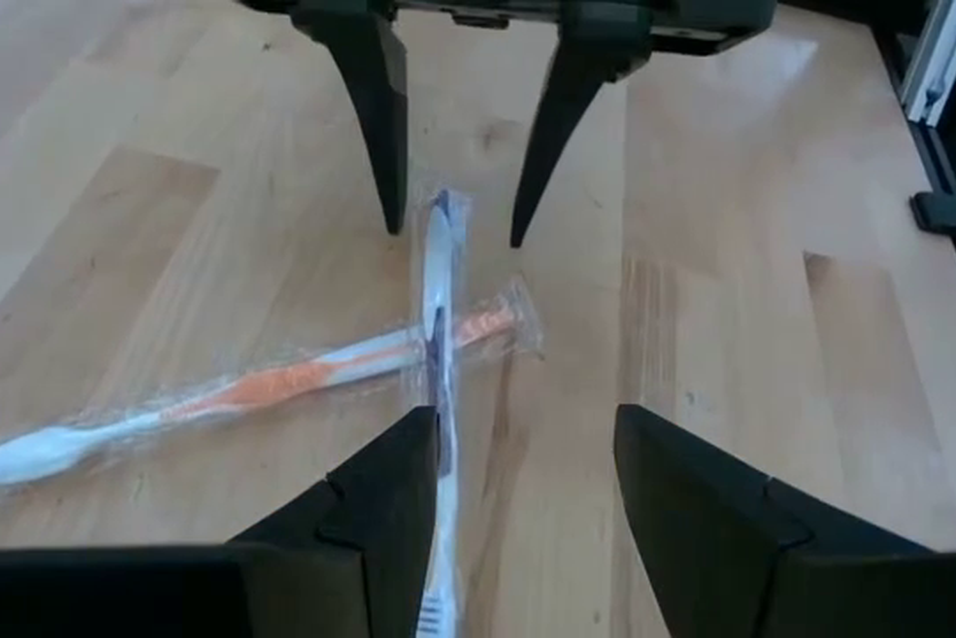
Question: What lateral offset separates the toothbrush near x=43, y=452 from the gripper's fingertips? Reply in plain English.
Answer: Around 14.7 centimetres to the left.

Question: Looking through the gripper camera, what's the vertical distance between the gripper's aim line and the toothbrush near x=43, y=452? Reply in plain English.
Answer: Go 4.5 centimetres down.

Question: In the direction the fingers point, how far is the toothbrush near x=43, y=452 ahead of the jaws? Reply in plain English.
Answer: 5.9 centimetres more.

